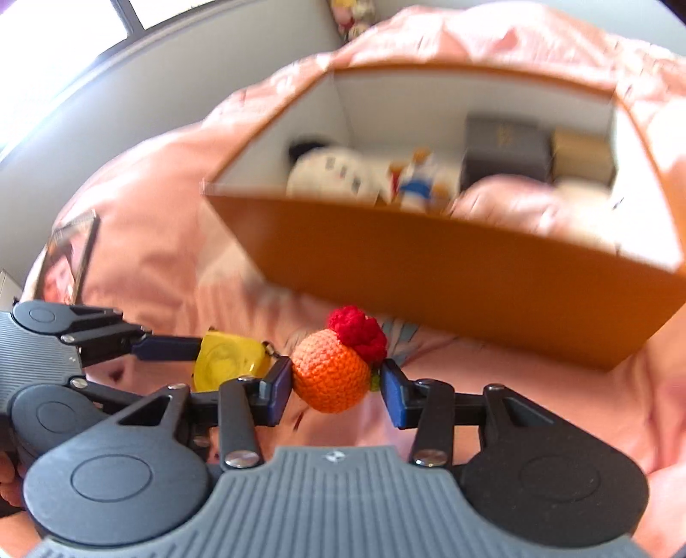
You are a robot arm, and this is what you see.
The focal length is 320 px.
How far back from the lens is the spot at pixel (400, 108)?
1: 582 mm
2: 302 mm
2
Say whether the spot at pixel (285, 129) sits closer to the lens than the spot at pixel (207, 414) does.
1: Yes
2: No
2
Which is further off, the spot at pixel (233, 140) or the spot at pixel (142, 349)?
1: the spot at pixel (142, 349)
2: the spot at pixel (233, 140)
2
Estimate the camera's range to the spot at pixel (348, 189).
1: 77 mm
2: 248 mm
3: 445 mm
4: 138 mm
2
please estimate depth for the spot at pixel (148, 203)
1: 568 mm
2: 258 mm
2
